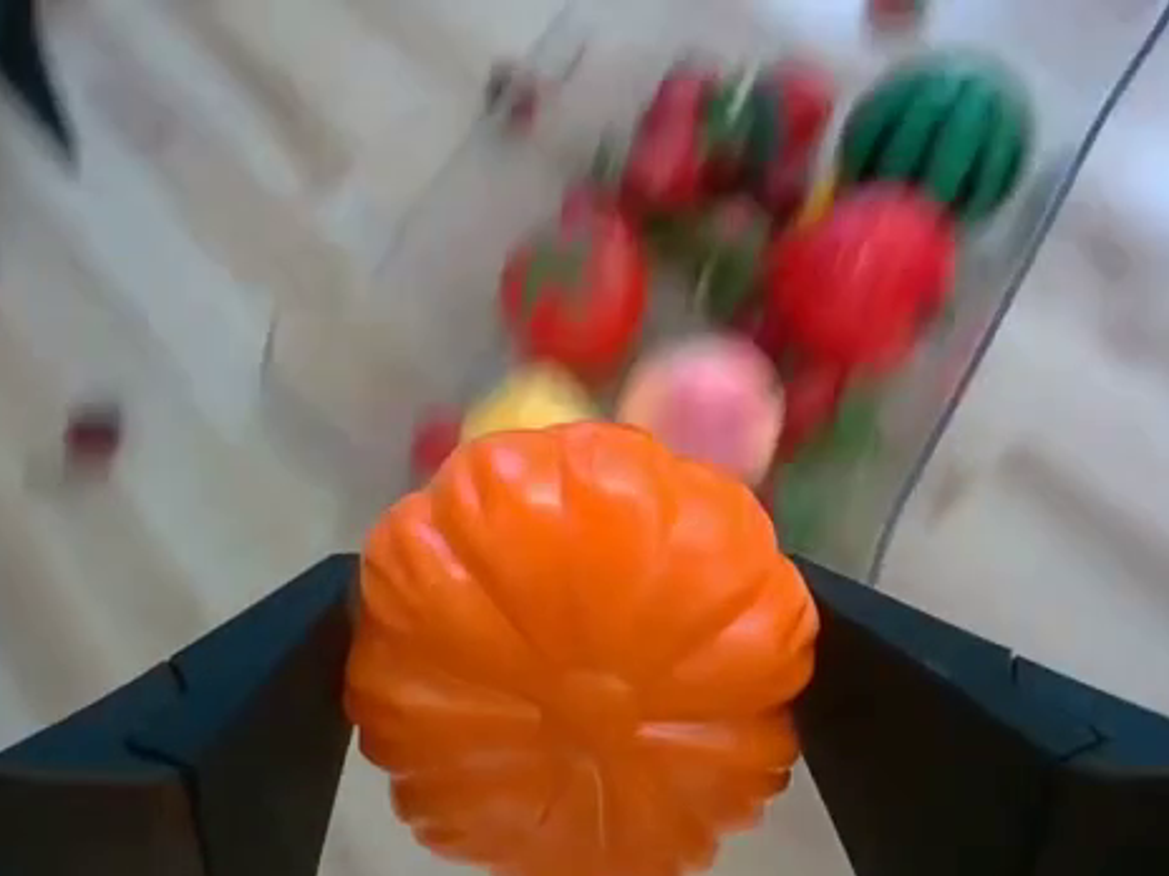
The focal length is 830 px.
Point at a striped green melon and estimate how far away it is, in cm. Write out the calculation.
Location: (940, 122)
Edges: (855, 104), (1029, 157)
Size in pixels = sqrt((1029 - 855)^2 + (157 - 104)^2) = 182 px
Physical size: about 5.9 cm
Depth = focal length * physical size / size in pixels = 830 * 5.9 / 182 = 26.9 cm
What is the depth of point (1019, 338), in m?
0.30
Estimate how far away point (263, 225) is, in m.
0.38
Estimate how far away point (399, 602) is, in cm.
8.7
